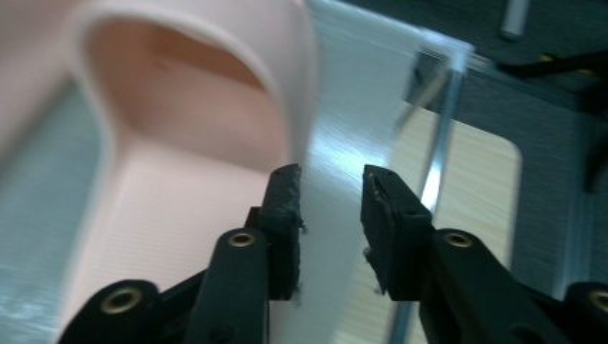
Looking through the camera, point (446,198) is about 0.360 m away.
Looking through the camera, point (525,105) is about 0.961 m away.
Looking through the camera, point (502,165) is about 0.380 m away.
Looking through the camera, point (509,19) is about 1.027 m away.
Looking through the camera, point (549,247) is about 0.823 m away.
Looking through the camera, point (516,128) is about 0.933 m away.
